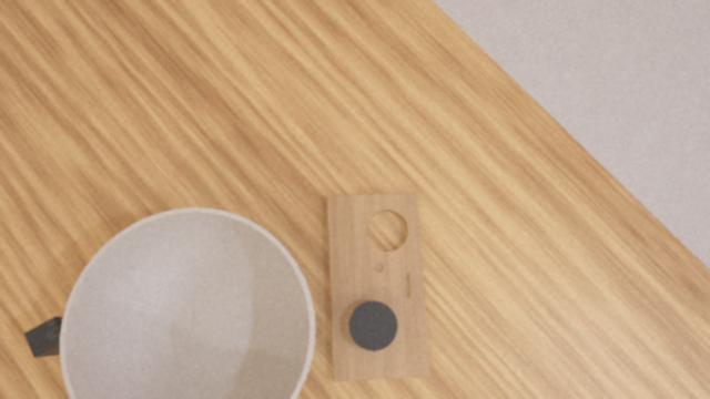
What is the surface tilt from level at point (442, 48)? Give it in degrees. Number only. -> 0
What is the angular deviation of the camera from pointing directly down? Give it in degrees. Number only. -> 13
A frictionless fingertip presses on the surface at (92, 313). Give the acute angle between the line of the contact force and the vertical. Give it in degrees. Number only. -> 77
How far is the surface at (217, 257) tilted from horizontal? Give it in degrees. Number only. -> 43
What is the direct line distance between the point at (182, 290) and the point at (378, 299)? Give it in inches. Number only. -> 5.9
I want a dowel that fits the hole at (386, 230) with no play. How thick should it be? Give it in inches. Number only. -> 1.3
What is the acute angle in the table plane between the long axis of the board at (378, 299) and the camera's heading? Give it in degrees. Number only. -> 4
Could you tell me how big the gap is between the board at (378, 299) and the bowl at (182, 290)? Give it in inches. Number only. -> 1.2
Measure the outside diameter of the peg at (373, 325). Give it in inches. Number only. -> 1.4
